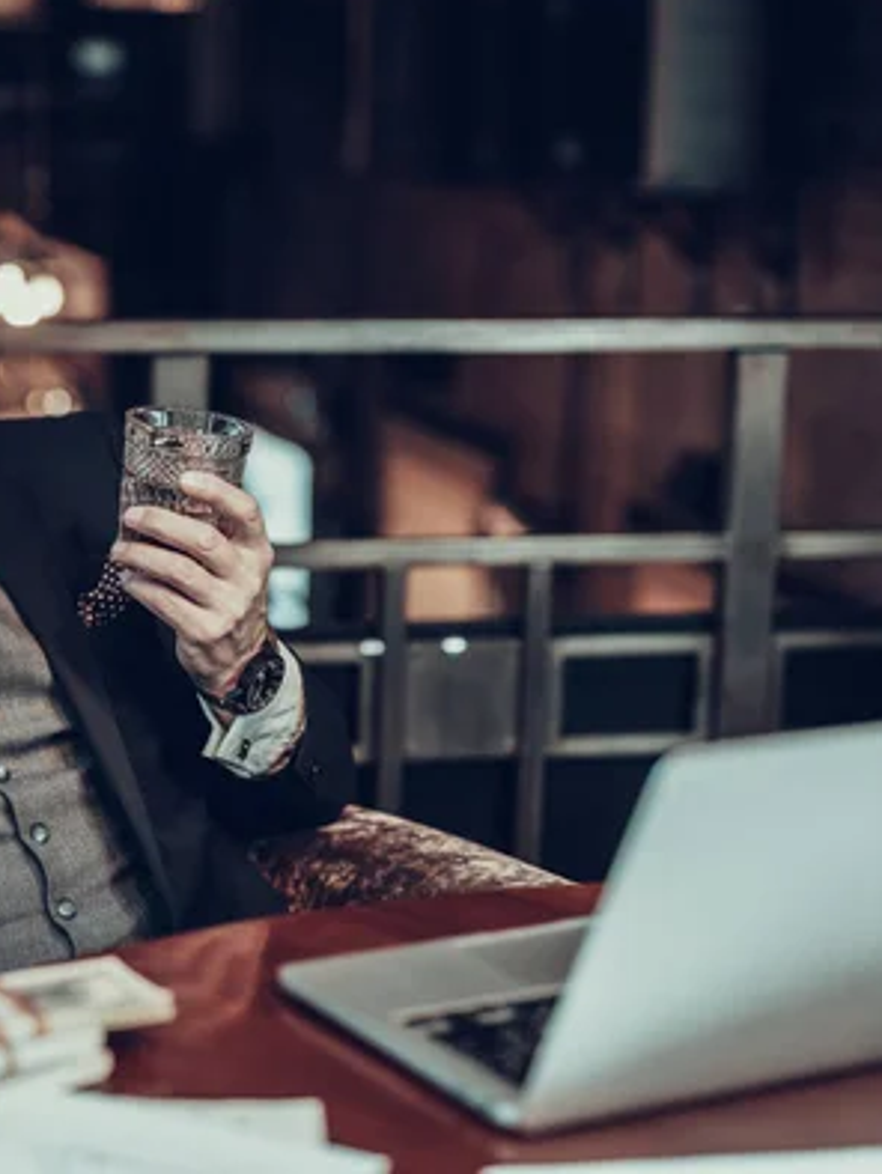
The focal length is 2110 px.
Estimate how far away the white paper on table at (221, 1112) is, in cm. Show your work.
Opposite edges: (72, 1097), (322, 1103)
True span ≈ 13.0 cm
Span in pixels = √((322 − 72)² + (1103 − 1097)²) = 250 px
Depth = focal length × true span / span in pixels = 2110 × 13.0 / 250 = 109.7 cm
